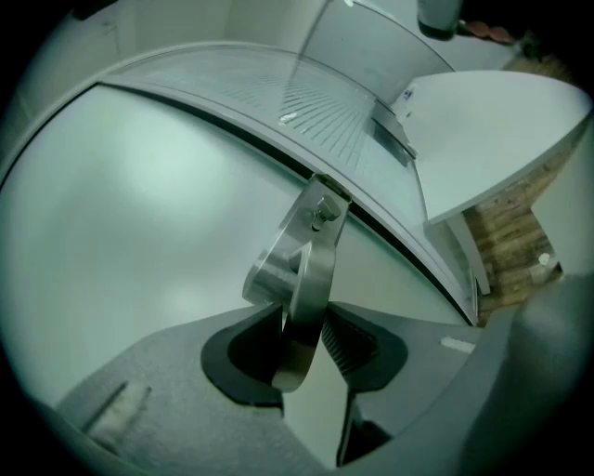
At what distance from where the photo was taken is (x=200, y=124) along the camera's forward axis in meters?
0.170

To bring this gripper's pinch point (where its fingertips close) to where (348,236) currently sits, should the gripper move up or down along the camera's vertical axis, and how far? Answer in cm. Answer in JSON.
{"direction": "up", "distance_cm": 5.2}

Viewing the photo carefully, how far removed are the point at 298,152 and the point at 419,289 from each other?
1.152ft

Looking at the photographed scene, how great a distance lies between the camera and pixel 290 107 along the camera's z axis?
0.932 ft

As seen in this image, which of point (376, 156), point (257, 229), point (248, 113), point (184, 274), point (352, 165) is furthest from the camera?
point (376, 156)

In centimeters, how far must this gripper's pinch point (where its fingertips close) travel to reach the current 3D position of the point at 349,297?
8.6

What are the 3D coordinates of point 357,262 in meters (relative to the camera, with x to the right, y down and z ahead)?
(0.085, 0.038, 0.190)

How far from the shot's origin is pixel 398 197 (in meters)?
0.310

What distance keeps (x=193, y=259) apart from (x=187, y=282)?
0.022 meters

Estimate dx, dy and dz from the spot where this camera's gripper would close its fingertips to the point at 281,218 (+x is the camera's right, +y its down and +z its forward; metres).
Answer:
(-0.028, -0.075, 0.057)

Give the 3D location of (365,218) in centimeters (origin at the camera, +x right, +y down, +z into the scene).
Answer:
(10.8, -2.7, 21.4)

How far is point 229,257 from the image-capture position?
129mm

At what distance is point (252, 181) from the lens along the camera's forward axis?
168mm

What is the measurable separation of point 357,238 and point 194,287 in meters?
0.217

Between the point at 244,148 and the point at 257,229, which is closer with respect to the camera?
the point at 257,229

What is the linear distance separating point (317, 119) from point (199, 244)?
398 millimetres

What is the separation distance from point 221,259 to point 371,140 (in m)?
0.549

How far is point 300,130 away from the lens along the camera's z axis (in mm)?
252

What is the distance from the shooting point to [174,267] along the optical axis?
10.5 cm

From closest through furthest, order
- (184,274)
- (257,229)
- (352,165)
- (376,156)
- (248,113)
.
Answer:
(184,274) → (257,229) → (248,113) → (352,165) → (376,156)

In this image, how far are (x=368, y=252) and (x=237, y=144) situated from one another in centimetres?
26.4

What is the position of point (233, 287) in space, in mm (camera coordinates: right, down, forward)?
(-61, 49, 120)

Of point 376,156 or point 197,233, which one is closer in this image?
point 197,233

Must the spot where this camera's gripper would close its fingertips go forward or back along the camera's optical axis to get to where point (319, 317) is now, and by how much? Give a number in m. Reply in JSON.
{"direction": "back", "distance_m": 0.028}

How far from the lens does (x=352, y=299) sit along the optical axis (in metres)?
0.167

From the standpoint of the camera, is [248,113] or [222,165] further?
[248,113]

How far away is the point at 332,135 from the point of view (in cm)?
29.8
